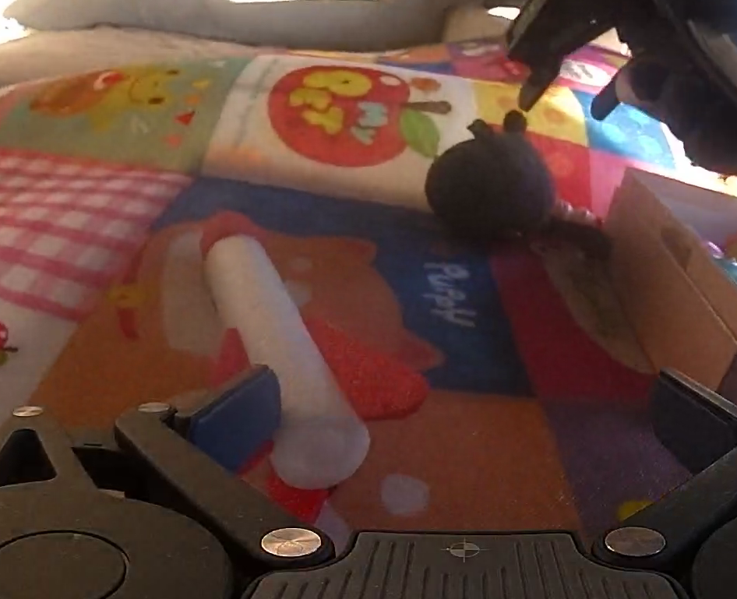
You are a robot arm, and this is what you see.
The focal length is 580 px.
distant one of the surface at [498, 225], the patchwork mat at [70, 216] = the surface at [498, 225]
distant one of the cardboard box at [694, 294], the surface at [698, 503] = the cardboard box at [694, 294]
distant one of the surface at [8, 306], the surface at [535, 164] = the surface at [535, 164]
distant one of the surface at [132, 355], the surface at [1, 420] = the surface at [132, 355]
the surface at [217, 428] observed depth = 11 cm
